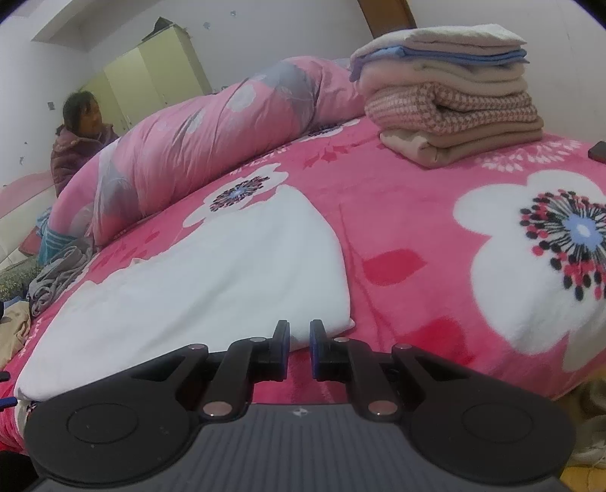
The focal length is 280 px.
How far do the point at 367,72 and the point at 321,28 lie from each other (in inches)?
92.59

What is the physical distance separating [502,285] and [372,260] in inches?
4.16

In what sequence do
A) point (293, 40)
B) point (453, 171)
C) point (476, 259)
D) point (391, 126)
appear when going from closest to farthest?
point (476, 259) < point (453, 171) < point (391, 126) < point (293, 40)

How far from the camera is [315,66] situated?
0.75 m

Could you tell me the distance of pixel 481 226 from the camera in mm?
199

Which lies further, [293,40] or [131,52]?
[293,40]

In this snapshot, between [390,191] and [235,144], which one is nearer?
[390,191]

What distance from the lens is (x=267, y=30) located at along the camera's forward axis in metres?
1.88

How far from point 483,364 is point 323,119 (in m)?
0.84

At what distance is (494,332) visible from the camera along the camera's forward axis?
0.13m

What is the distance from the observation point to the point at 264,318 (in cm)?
17.0

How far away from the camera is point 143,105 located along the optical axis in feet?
5.71

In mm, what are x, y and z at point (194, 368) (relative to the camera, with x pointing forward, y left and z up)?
(74, 31, -31)

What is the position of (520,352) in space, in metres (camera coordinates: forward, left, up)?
(0.125, -0.130, -0.055)

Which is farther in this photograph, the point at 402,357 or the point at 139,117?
the point at 139,117

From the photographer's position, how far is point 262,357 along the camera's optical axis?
0.296ft

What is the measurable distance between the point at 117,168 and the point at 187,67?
5.445ft

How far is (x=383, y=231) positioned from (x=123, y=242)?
0.71m

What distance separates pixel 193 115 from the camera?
27.64 inches

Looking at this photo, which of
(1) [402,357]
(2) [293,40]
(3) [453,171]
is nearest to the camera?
(1) [402,357]

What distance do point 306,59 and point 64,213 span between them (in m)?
0.93

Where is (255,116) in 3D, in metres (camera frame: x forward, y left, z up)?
(0.700, 0.128, 0.397)

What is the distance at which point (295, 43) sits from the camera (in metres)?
1.98
